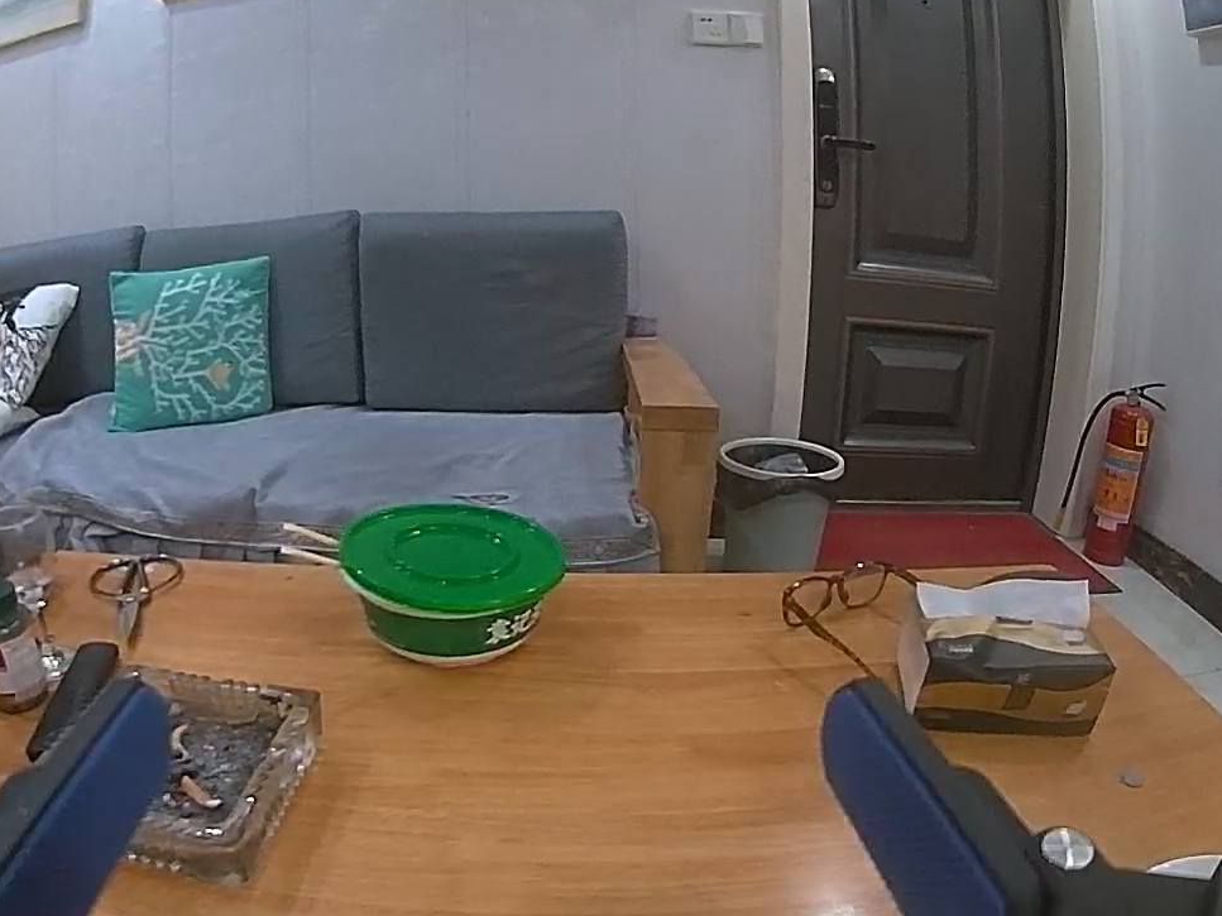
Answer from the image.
Prompt: What's the actual width across the green-lidded tub?
Response: 0.150 m

Prompt: Need depth of the green-lidded tub from the camera.
Response: 0.563 m

Prompt: What distance is there between the tissue box @ (1009, 655) and the green-lidded tub @ (447, 581)?
Response: 0.412 m

Prompt: What's the distance from my viewpoint to the tissue box @ (1009, 655)?
Response: 0.438 m

